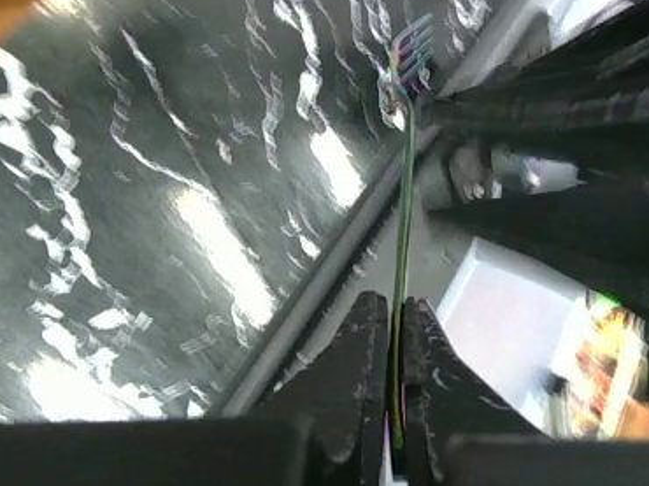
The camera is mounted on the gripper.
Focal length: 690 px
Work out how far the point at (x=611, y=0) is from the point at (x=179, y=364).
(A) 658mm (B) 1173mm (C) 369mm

(A)

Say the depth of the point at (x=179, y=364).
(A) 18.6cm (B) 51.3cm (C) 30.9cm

(C)

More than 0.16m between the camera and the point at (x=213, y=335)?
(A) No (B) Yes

(B)

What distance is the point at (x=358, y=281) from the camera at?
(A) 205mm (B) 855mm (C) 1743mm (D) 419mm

(D)

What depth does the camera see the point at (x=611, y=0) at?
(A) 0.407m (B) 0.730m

(B)

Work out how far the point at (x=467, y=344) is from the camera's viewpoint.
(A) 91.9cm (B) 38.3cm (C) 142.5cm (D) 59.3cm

(D)

